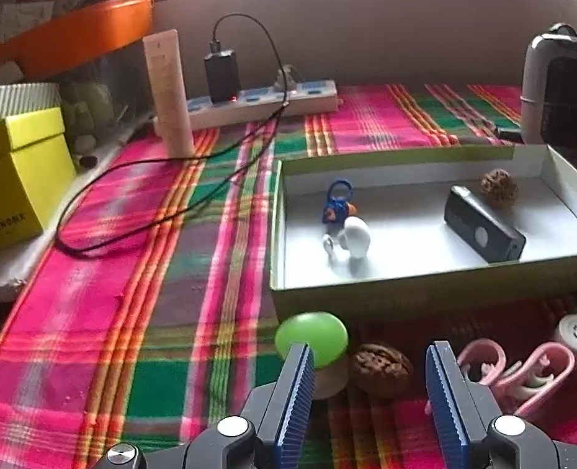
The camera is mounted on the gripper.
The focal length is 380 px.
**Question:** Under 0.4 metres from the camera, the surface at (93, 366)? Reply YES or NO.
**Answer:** YES.

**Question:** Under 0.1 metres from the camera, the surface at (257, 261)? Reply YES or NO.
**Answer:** NO.

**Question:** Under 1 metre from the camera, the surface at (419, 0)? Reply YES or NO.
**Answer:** YES.

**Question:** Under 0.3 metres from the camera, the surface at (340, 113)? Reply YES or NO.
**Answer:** NO.

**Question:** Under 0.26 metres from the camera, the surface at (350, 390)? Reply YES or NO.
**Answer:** YES.

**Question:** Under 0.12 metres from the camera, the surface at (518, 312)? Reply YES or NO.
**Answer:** NO.

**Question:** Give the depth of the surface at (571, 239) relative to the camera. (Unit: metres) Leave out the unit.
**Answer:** 0.228

